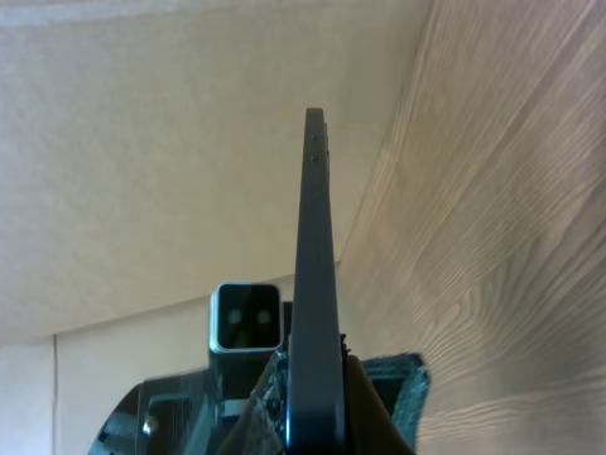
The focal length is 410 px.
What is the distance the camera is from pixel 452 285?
527 mm

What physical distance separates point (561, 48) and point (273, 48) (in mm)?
263

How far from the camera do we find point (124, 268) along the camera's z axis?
70.8 centimetres

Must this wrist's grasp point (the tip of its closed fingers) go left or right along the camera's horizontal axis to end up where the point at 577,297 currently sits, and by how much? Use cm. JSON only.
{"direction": "right", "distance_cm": 23.0}

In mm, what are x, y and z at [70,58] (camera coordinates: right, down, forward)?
(-204, -148, 370)

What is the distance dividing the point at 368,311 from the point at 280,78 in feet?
1.90

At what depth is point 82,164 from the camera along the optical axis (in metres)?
0.48

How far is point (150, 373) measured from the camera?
0.92 metres

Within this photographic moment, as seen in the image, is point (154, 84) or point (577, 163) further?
point (154, 84)

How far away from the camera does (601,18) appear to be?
261 mm

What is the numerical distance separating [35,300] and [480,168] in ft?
2.35

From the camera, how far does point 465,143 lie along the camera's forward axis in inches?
16.97

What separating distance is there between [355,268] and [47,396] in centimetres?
68.3

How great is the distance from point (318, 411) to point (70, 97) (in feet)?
1.42

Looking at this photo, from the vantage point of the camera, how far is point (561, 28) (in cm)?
29.1

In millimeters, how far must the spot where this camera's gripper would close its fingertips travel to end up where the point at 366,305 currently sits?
808

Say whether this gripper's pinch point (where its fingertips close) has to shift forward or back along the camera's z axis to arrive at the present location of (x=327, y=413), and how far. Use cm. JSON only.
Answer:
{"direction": "back", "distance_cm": 2.8}

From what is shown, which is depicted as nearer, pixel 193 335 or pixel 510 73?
pixel 510 73

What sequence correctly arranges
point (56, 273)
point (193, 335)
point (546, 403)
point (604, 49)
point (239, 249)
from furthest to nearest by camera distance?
point (193, 335)
point (239, 249)
point (56, 273)
point (546, 403)
point (604, 49)

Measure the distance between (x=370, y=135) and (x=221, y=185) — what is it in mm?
227

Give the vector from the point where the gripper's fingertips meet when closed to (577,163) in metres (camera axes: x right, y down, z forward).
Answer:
(0.209, -0.084, 0.210)

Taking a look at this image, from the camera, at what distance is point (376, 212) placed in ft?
2.33

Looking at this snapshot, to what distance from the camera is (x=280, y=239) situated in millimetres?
799

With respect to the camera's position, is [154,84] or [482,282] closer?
[154,84]

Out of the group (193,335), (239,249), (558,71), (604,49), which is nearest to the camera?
(604,49)

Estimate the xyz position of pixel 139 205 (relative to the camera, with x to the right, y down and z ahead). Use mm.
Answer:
(-223, -30, 576)

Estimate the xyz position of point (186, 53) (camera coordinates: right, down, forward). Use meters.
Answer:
(-0.112, -0.167, 0.400)
